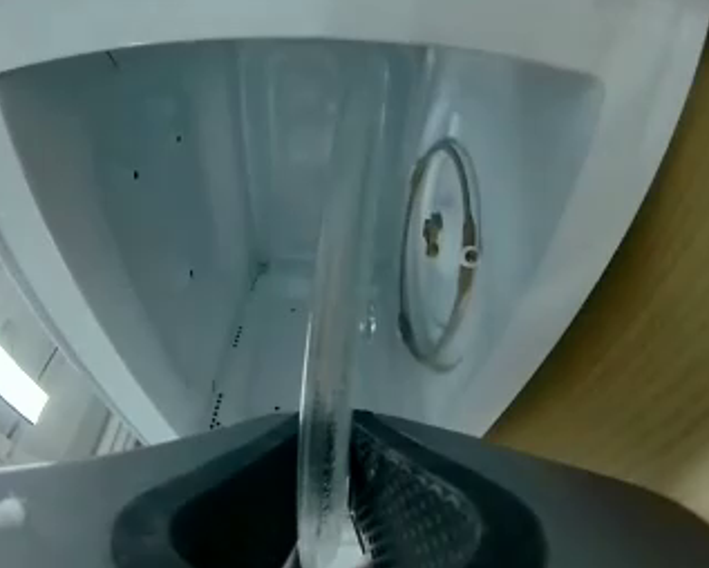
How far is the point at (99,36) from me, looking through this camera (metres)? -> 0.062
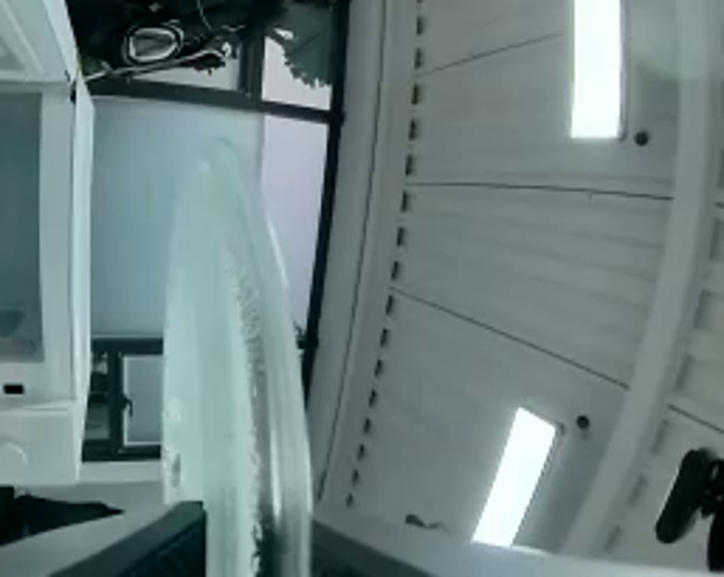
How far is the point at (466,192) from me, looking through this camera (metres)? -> 2.661
